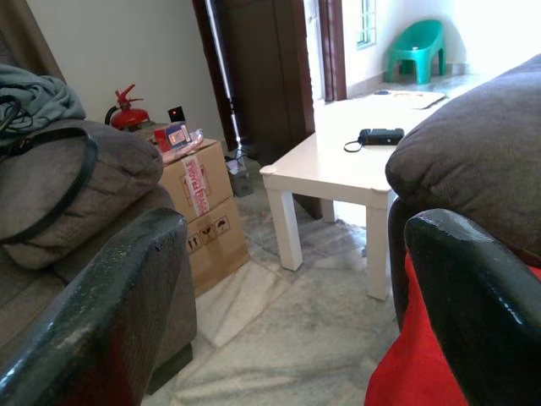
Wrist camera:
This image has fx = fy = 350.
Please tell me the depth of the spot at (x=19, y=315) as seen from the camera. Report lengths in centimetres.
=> 52.4 cm.
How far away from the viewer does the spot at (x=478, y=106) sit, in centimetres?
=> 43.3 cm.
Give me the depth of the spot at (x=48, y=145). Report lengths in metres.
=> 0.614 m.
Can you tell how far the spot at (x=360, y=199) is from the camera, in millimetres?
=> 796 mm.
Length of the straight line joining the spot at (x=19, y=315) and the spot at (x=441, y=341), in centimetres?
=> 63.5 cm.
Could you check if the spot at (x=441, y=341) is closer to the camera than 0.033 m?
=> No.
